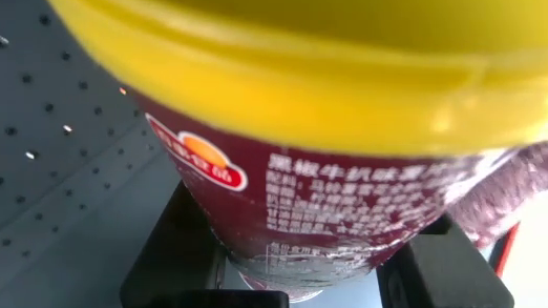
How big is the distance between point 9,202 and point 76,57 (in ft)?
0.348

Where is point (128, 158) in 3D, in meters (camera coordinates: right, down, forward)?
(-0.128, 0.004, 0.298)

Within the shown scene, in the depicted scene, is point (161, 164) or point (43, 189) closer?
point (43, 189)

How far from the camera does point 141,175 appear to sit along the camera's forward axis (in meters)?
0.315

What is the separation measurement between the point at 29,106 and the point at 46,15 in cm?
5.5

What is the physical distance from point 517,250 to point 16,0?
0.421 m

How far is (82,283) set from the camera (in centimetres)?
26.2

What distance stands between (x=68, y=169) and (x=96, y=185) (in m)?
0.035

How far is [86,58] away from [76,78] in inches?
0.57

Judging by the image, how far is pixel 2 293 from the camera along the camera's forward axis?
0.251m

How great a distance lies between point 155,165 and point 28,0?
176 millimetres

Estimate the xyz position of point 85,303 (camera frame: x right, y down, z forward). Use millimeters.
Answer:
(-142, 113, 256)

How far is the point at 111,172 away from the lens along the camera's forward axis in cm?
29.0

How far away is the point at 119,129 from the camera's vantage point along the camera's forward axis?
272mm

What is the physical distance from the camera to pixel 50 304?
0.829 feet

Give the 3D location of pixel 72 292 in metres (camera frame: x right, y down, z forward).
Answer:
(-0.153, 0.106, 0.258)

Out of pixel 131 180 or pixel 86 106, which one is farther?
pixel 131 180

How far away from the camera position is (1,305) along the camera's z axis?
0.248m

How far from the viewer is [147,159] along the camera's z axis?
0.320 meters

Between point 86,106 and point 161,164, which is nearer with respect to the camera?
point 86,106

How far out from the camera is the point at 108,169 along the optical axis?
0.932ft
